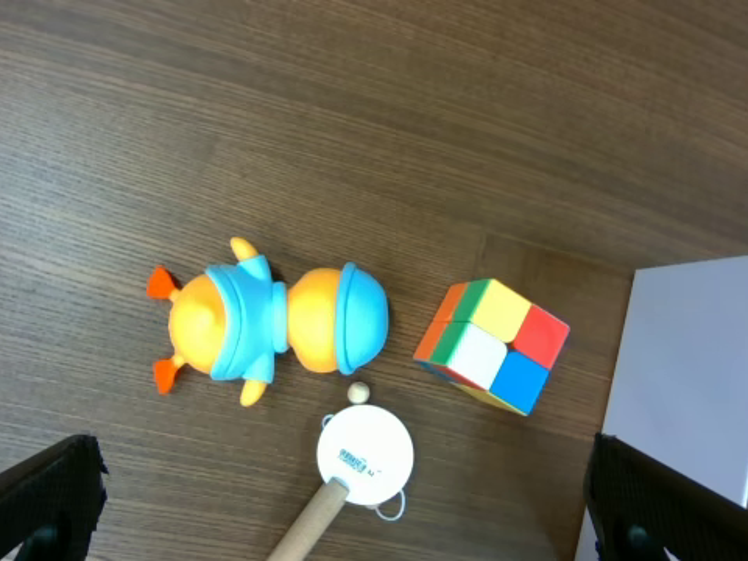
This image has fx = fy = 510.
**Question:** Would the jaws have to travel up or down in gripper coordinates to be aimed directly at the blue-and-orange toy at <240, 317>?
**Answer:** down

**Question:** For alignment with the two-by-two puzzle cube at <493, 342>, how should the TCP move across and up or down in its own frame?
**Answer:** right by 2.8 in, down by 2.4 in

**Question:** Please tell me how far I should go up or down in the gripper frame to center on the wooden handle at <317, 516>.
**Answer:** down by 5.8 in

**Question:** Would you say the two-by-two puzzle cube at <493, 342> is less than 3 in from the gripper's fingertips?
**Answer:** no

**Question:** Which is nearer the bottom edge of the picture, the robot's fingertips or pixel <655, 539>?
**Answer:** pixel <655, 539>

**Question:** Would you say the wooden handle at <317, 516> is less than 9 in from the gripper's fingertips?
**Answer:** yes

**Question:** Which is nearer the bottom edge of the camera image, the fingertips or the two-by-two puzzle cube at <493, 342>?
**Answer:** the fingertips

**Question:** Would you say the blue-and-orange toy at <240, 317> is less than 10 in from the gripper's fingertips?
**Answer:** yes

